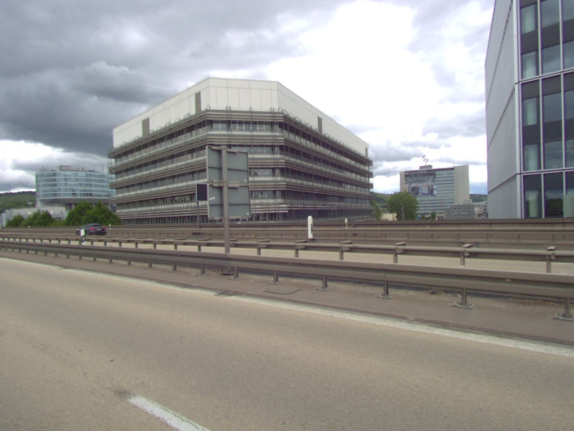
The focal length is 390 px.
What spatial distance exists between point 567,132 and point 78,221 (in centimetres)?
7466

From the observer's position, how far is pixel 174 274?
10745mm

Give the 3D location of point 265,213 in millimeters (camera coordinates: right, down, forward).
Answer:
(-4129, -352, 73365)

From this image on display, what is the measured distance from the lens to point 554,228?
17.3 metres

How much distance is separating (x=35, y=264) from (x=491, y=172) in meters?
72.1

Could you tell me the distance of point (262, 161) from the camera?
2951 inches

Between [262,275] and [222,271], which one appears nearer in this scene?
[262,275]

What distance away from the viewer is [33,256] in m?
18.6

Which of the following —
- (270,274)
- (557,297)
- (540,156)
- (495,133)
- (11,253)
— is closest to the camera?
(557,297)

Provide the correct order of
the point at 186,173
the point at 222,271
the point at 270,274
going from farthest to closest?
the point at 186,173 → the point at 222,271 → the point at 270,274

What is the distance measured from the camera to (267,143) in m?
75.4

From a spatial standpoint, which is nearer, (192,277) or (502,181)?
(192,277)

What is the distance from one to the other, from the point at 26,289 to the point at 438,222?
19.2 meters

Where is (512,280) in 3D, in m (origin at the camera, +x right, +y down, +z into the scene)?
(3.12, 0.88, 5.51)

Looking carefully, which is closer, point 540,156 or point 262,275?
point 262,275

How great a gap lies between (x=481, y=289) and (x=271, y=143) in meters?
69.6

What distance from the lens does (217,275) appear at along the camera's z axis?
10.0m

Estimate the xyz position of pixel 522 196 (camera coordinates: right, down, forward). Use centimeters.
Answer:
(2215, -170, 3747)

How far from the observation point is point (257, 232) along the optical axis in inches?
1136

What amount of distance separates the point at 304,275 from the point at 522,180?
119ft

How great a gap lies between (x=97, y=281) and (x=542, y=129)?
39.7 m

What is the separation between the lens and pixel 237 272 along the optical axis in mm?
9606

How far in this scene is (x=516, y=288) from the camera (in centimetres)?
547
